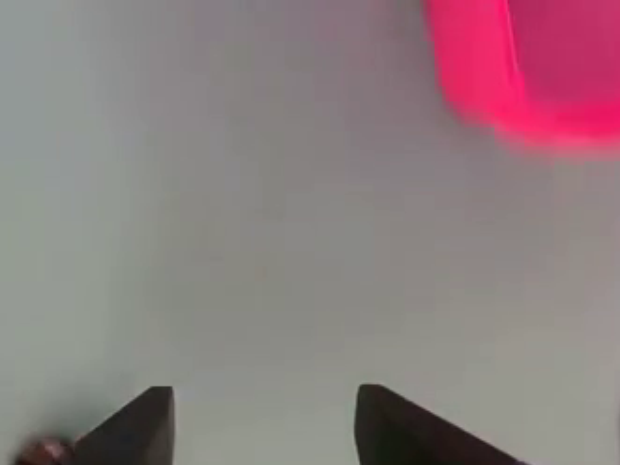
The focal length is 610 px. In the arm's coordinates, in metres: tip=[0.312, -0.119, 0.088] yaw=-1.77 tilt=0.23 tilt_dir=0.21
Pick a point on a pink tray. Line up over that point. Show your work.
Pink tray: at (589, 64)
Spot straight below the gripper: (283, 334)
Offset right in the picture ≈ 0.089 m
Offset up in the picture ≈ 0.084 m
Picture right, in the arm's axes = (cos(yaw), sin(yaw)) = (cos(-1.77), sin(-1.77)) = (-0.198, -0.980)
Picture up, in the arm's axes = (-sin(yaw), cos(yaw)) = (0.980, -0.198)
Move = offset right · picture right + offset up · picture up = 0.089 · (-0.198, -0.980) + 0.084 · (0.980, -0.198) = (0.065, -0.104) m
Goal = tip + move = (0.312, -0.119) + (0.065, -0.104) = (0.377, -0.223) m
Distance to move = √(0.065² + (-0.104)²) = 0.123 m
Already lined up (within 0.02 m)? 0.123 ≥ 0.02, so no
